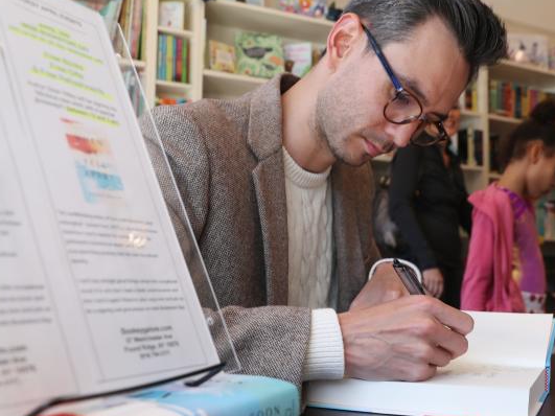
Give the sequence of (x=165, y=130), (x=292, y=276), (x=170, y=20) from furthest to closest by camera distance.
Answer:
(x=170, y=20) → (x=292, y=276) → (x=165, y=130)

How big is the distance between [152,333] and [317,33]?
12.0 ft

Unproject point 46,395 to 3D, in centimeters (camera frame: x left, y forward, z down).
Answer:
(12, 35, 10)

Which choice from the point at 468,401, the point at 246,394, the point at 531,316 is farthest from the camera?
the point at 531,316

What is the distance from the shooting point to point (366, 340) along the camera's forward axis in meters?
0.75

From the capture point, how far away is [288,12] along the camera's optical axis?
3.81 m

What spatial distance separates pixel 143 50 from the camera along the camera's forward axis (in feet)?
10.8

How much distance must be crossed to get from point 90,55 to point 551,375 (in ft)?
2.72

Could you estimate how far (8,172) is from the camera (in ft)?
1.28

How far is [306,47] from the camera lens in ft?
12.3

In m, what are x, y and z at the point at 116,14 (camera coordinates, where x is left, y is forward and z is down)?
(0.14, 0.62, -0.17)

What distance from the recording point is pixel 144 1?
10.9 feet

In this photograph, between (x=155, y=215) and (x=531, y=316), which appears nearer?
(x=155, y=215)

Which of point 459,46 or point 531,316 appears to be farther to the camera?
point 459,46

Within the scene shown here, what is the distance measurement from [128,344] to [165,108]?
79 cm

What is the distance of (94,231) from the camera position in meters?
0.43

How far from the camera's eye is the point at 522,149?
2.71 metres

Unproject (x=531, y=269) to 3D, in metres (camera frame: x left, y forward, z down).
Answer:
(-1.06, 2.75, 0.25)

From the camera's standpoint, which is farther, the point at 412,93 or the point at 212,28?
the point at 212,28

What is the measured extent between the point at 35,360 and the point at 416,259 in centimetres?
265

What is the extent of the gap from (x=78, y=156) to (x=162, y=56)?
2.99 metres

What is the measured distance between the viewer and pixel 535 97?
15.5ft

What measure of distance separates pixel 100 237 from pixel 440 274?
263 cm
